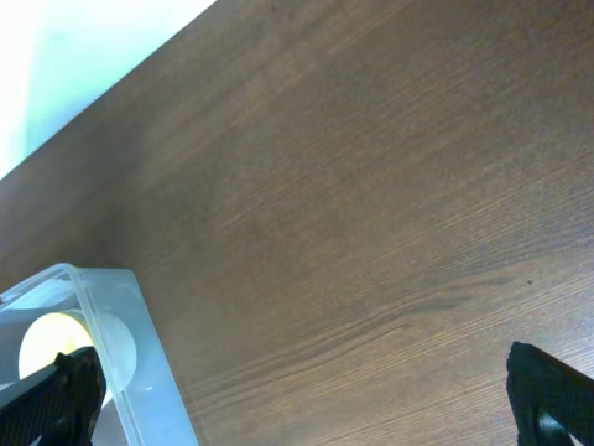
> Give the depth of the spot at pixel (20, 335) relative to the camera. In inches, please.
Close to 19.4 in.
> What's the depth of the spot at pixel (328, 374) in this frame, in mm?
I'd estimate 401 mm.
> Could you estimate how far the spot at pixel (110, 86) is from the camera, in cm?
About 52.1 cm from the camera.
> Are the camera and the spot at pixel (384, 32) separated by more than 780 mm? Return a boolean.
false
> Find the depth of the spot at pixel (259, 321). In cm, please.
43.0 cm, roughly.
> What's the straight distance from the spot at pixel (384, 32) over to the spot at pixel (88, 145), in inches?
roughly 15.6 in
